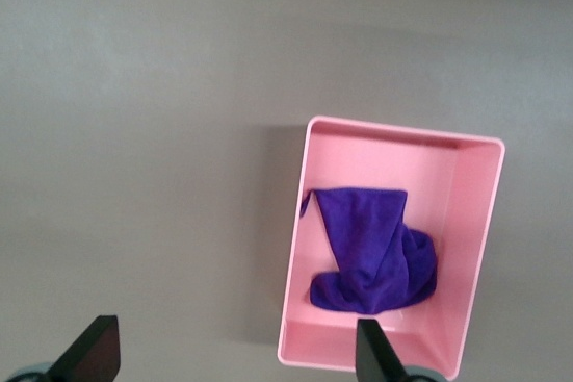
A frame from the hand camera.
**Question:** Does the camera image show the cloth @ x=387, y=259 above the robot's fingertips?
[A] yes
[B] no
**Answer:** [A] yes

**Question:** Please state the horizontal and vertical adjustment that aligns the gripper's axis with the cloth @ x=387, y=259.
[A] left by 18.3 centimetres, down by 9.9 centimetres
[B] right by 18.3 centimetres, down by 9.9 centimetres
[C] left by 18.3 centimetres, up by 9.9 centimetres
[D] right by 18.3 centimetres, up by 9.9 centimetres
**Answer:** [B] right by 18.3 centimetres, down by 9.9 centimetres

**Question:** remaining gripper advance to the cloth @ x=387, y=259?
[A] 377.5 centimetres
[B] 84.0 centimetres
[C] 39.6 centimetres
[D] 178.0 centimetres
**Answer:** [C] 39.6 centimetres

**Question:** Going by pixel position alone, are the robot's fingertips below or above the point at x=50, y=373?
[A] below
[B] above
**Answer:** [B] above

